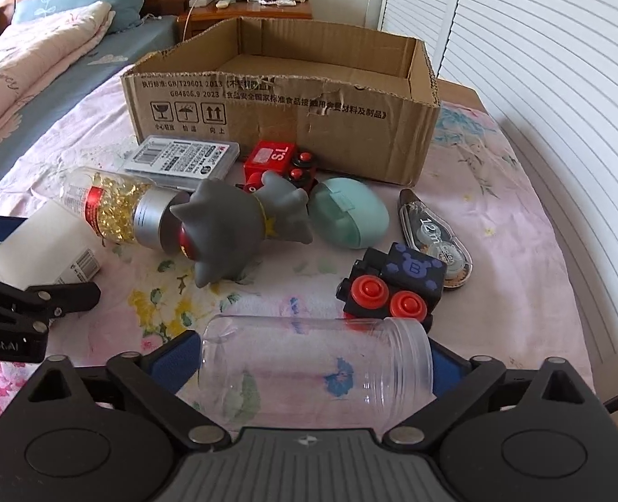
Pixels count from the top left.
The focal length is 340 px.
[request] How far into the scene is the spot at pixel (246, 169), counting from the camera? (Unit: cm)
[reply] 22.9 cm
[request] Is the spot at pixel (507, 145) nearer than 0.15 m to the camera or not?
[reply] No
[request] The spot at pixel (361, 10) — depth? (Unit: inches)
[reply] 49.3 in
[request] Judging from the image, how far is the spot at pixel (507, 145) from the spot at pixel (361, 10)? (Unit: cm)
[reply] 133.1 cm
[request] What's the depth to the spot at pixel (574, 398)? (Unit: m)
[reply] 0.061 m
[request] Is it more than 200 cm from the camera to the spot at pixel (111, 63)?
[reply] No
